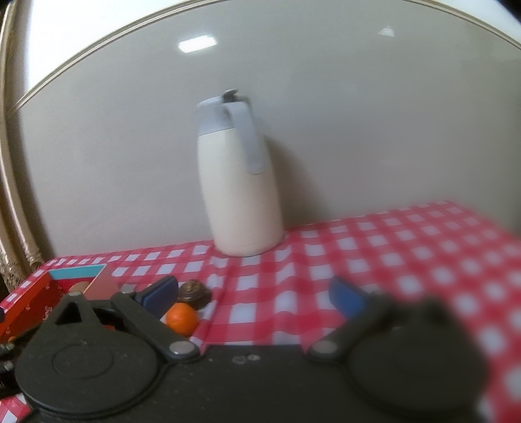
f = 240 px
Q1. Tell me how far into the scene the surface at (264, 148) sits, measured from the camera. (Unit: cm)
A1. Maybe 36.7 cm.

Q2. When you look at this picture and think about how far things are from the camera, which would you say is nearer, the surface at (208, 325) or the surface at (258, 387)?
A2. The surface at (258, 387), I think.

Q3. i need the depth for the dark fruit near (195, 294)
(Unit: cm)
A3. Depth: 28.4 cm.

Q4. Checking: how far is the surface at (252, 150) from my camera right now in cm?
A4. Close to 29.8 cm.

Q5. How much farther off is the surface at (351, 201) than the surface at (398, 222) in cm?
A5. Around 8.5 cm deeper.

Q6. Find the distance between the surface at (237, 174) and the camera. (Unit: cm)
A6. 34.6 cm from the camera.

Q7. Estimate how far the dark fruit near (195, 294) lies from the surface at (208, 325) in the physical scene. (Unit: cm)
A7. Just about 4.7 cm.

